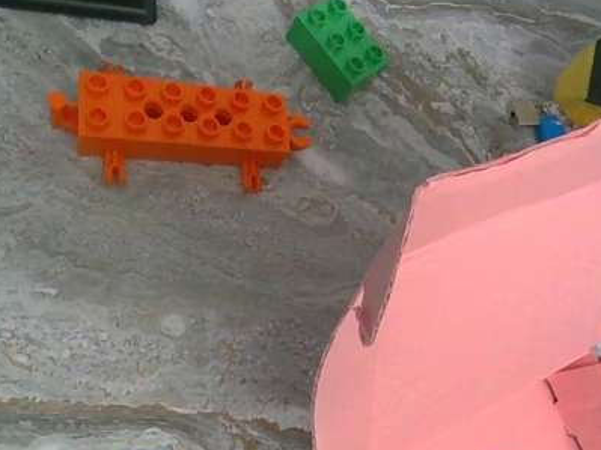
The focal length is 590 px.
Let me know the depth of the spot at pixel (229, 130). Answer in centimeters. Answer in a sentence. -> Relative to the camera, the spot at pixel (229, 130) sits at a depth of 28.1 cm.
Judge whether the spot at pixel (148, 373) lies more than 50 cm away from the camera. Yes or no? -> No.
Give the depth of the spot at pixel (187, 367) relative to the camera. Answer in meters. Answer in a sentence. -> Seen from the camera, the spot at pixel (187, 367) lies at a depth of 0.254 m.
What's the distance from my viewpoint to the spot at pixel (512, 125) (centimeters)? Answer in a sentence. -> The estimated depth of the spot at pixel (512, 125) from the camera is 37.8 cm.
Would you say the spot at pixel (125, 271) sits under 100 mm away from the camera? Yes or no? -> No.
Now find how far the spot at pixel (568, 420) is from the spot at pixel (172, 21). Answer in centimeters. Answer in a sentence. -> Going straight from the spot at pixel (172, 21) to the spot at pixel (568, 420) covers 29.7 cm.
